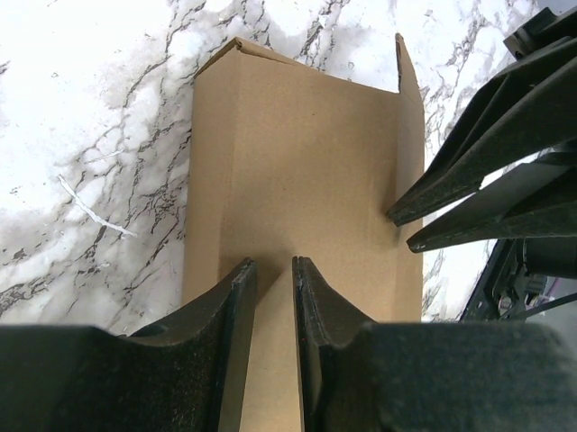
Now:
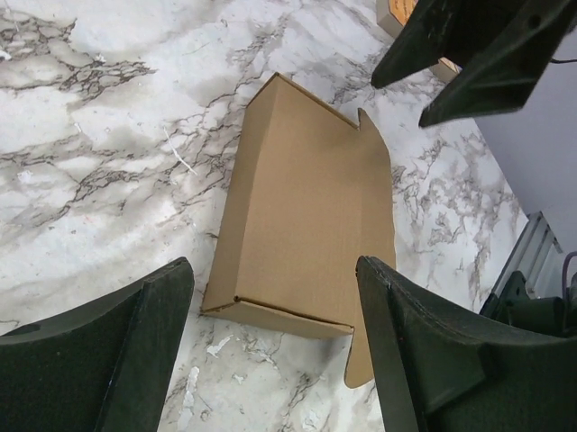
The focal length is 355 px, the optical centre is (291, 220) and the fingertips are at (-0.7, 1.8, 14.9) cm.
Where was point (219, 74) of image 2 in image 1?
[133, 27]
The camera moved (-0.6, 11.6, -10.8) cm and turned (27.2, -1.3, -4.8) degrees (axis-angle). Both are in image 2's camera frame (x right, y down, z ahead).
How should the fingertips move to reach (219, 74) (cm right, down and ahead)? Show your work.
Same point in image 1: (133, 27)
Lens distortion: small
Corrected for the turn = (133, 27) rotated by (-27.2, 1.3, 4.8) degrees = (170, 202)
Shift in y = 202 - 74 = 128 px
Pixels from centre = 202 - 220 = -18 px
Depth = (focal length · move down - pixels from centre · move ahead) / shift = (355 · 11.6 - (-18) · (-10.8)) / 128 = (4118 - 194.4) / 128 = 3923.6 / 128 = 30.7 cm
Right of the camera ≈ -6.3 cm
Down from the camera ≈ -12.8 cm
From the fingertips = (right, down, depth) - fingertips = (-6.3, -12.8, 30.7) - (-0.7, 1.8, 14.9) = (-5.6, -14.6, 15.8) cm
Between the fingers? no
